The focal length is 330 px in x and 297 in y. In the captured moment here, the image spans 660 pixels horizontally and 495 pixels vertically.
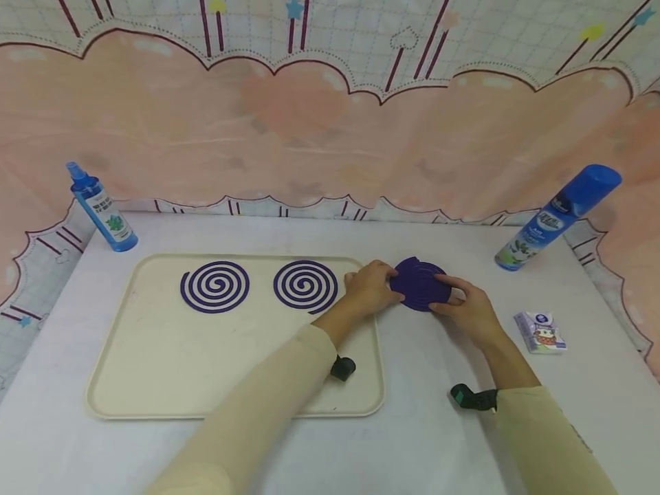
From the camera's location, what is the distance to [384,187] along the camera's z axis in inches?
25.16

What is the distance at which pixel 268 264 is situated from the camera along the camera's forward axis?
0.62 metres

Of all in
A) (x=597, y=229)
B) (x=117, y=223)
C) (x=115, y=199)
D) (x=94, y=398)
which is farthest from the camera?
(x=597, y=229)

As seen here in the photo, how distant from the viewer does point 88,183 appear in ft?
1.58

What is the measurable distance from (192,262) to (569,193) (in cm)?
64.3

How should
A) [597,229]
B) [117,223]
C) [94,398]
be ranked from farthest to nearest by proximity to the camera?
[597,229] → [117,223] → [94,398]

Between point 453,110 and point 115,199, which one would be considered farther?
point 115,199

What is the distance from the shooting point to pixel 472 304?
21.16 inches

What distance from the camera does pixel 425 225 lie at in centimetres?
75.8

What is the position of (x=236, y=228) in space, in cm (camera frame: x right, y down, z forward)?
(-19.6, -4.5, 68.1)

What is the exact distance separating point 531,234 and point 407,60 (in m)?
0.40

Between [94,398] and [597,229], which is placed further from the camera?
[597,229]

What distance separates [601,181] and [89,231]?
2.848ft

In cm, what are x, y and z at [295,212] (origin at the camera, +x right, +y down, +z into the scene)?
(-7.4, -8.2, 70.2)

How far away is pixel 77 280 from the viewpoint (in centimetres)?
55.1

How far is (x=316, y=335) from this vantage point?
42.5 centimetres

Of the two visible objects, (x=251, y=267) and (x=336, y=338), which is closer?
(x=336, y=338)

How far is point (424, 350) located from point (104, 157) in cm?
63.3

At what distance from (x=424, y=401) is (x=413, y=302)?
0.593 feet

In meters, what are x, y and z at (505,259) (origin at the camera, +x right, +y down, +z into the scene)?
(0.342, 0.025, 0.665)

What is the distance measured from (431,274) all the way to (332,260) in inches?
7.37

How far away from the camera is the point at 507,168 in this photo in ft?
1.99

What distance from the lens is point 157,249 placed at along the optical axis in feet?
2.03
